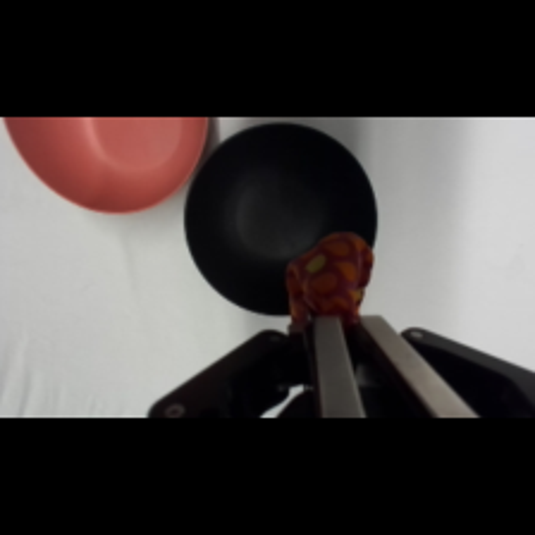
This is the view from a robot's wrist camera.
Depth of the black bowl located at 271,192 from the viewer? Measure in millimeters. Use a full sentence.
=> The estimated depth of the black bowl located at 271,192 from the camera is 310mm.
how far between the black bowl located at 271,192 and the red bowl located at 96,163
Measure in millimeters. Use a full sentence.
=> The real-world distance between the black bowl located at 271,192 and the red bowl located at 96,163 is approximately 185mm.
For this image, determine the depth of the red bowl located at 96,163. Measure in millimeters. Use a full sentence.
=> The red bowl located at 96,163 has a depth from the camera of 303mm.
